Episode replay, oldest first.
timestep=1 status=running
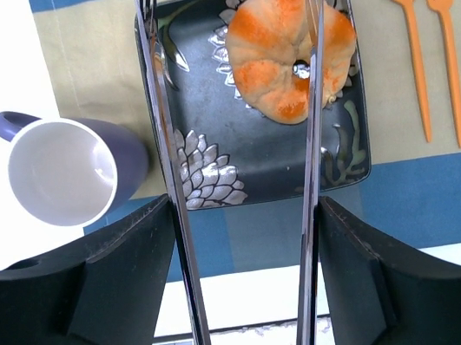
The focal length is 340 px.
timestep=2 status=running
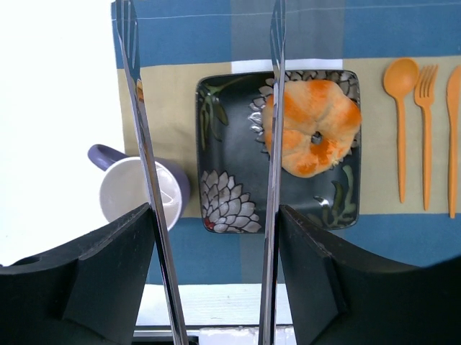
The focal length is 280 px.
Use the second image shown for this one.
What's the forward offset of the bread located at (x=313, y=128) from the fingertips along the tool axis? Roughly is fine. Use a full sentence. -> Depth-wise, along the approach, the bread located at (x=313, y=128) lies in front of the fingers by 6 in.
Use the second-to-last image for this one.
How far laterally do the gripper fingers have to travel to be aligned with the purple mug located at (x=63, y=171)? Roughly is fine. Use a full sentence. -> The lateral offset of the purple mug located at (x=63, y=171) from the gripper fingertips is 6 in to the left.
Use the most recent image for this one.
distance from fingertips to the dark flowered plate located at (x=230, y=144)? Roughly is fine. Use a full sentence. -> Measured from the fingertips, the dark flowered plate located at (x=230, y=144) is 8 in away.
